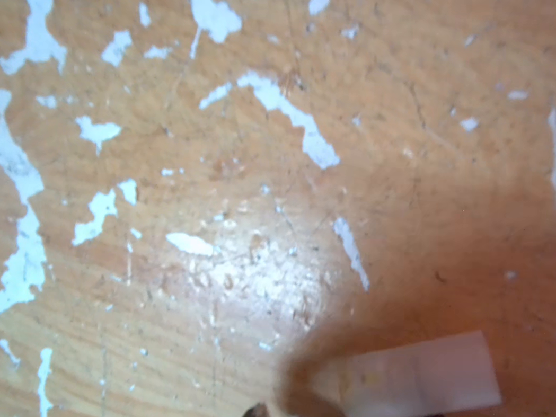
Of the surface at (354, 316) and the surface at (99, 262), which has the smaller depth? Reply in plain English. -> Between the surface at (354, 316) and the surface at (99, 262), the one more in the foreground is the surface at (354, 316).
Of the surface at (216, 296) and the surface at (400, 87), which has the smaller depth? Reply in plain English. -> Between the surface at (216, 296) and the surface at (400, 87), the one more in the foreground is the surface at (400, 87).
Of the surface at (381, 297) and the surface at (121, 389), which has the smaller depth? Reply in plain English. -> Between the surface at (381, 297) and the surface at (121, 389), the one more in the foreground is the surface at (381, 297).
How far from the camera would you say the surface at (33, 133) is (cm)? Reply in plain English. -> Measured from the camera, the surface at (33, 133) is 12.3 centimeters away.
